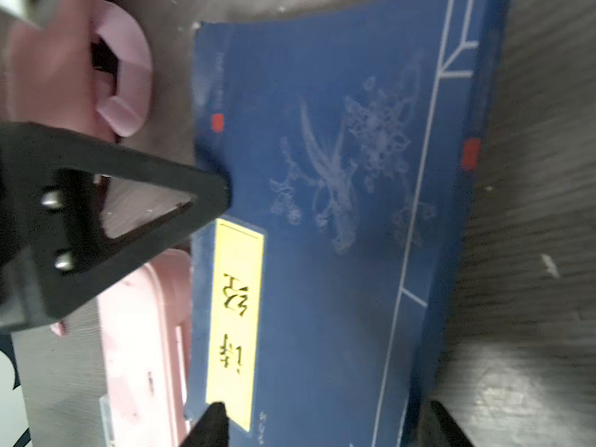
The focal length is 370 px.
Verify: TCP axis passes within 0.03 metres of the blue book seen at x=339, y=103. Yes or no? No.
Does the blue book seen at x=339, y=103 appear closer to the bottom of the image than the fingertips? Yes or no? No.
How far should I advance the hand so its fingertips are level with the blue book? Roughly 0.057 metres.
